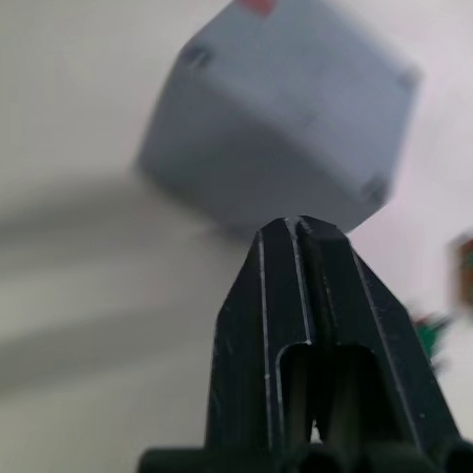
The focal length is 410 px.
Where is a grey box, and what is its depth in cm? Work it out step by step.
Location: (281, 116)
Edges: (183, 50), (389, 187)
Size in pixels = √((389 − 183)² + (187 − 50)²) = 247 px
Actual size ≈ 6.9 cm
Depth = focal length × actual size / size in pixels = 410 × 6.9 / 247 = 11.5 cm
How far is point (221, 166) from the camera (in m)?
0.127
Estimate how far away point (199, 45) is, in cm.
11.1
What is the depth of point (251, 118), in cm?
11.1
